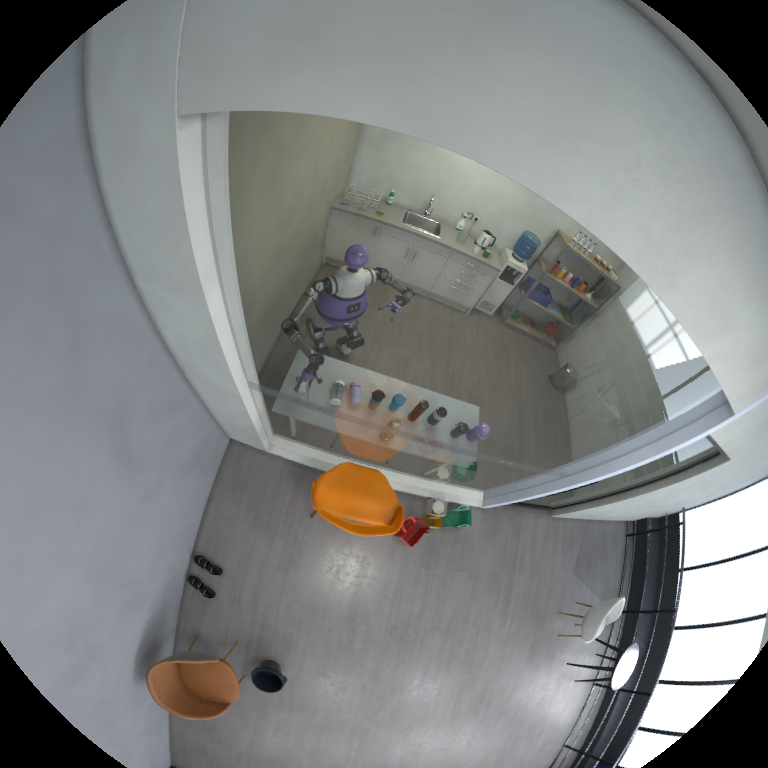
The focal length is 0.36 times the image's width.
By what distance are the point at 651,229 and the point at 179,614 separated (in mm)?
3168

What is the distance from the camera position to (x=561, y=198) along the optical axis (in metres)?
0.301

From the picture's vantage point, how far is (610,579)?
7.491ft

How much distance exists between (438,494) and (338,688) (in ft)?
6.764

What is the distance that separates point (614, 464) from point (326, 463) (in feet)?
6.913

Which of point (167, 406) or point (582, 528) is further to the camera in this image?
point (582, 528)

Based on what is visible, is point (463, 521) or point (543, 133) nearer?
point (543, 133)

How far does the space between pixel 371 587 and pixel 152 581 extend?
1.651 meters

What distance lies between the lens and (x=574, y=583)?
219.2cm

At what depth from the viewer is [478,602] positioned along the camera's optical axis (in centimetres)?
194.8

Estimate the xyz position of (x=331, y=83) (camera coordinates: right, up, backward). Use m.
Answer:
(-0.074, 0.423, -0.221)

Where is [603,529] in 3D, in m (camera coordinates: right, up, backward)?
(3.051, -2.023, -2.642)

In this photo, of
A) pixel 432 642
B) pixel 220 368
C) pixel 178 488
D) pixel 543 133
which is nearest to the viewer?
pixel 543 133

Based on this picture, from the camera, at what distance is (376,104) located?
248 mm

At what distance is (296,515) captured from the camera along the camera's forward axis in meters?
1.998

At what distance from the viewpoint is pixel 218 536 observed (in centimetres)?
171.8

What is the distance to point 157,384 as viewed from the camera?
0.967m

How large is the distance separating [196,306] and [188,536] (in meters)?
1.828

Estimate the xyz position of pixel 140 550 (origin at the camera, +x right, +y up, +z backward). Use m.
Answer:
(-1.302, -0.890, -0.886)

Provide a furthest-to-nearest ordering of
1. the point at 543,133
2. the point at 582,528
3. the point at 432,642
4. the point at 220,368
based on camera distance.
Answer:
the point at 582,528 > the point at 432,642 > the point at 220,368 > the point at 543,133

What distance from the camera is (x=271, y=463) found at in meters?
2.140

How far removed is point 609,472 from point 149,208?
2.255 m

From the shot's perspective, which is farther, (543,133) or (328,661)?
(328,661)
